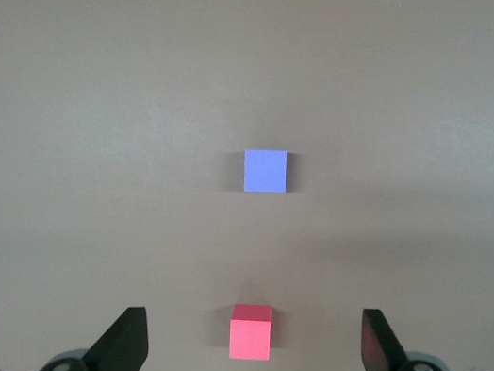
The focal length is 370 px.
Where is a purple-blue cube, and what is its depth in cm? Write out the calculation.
Location: (265, 164)
Edges: (265, 149), (265, 192)
Apparent size = 192 - 149 = 43 px
Real size ≈ 6.1 cm
Distance from the camera = focal length · real size / apparent size = 370 · 6.1 / 43 = 52.5 cm
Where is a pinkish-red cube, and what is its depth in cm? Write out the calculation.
Location: (250, 322)
Edges: (249, 359), (251, 304)
Apparent size = √((251 - 249)² + (359 - 304)²) = 55 px
Real size ≈ 8.2 cm
Distance from the camera = focal length · real size / apparent size = 370 · 8.2 / 55 = 55.2 cm
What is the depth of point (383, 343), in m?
0.122
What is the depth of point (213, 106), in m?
0.578
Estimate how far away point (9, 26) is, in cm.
56.3
